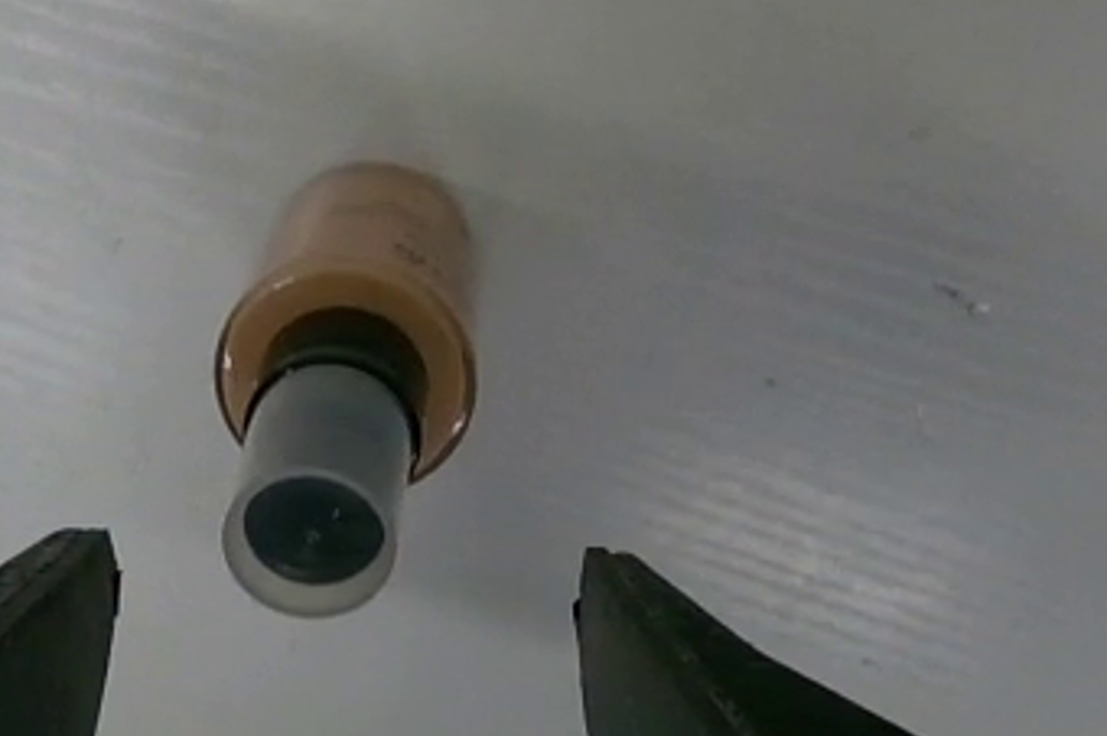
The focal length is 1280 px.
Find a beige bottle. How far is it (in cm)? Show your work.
Pixel: (346, 350)
Endpoints: (219, 389), (473, 389)
Size in pixels = 473 - 219 = 254 px
True size: about 3.3 cm
Depth = focal length * true size / size in pixels = 1280 * 3.3 / 254 = 16.6 cm
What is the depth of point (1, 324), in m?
0.23
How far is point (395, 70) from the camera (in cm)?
20.8
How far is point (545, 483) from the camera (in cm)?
23.8
